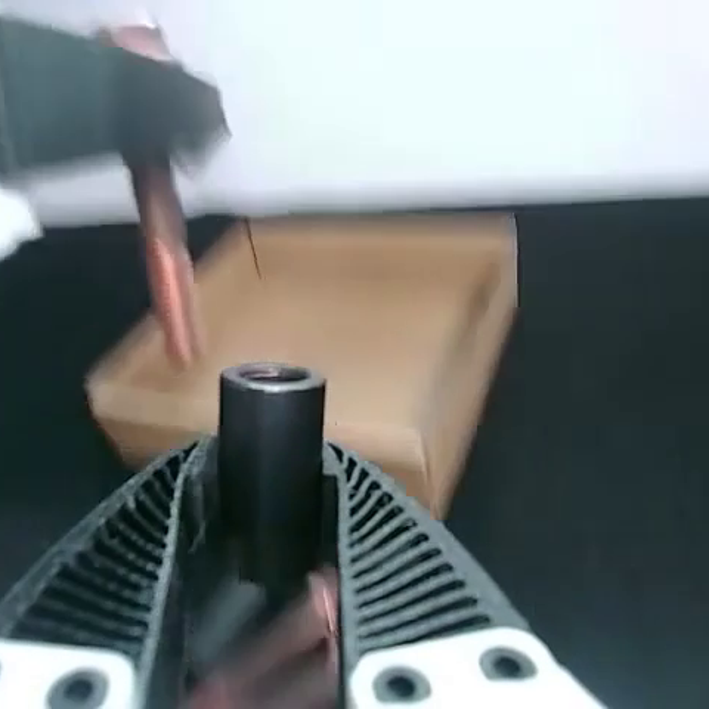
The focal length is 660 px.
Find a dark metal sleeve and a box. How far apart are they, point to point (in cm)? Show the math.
Dark metal sleeve: at (269, 402), depth: about 11.4 cm
Box: at (395, 306), depth: about 38.8 cm
Offset across the image: about 6.9 cm
Depth offset = 38.8 - 11.4 = 27.4 cm
Distance = sqrt(offset across the image^2 + depth offset^2) = sqrt(6.9^2 + 27.4^2) = 28.3 cm
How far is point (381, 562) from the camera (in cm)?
9.6
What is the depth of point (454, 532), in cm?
25.3
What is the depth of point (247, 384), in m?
0.116
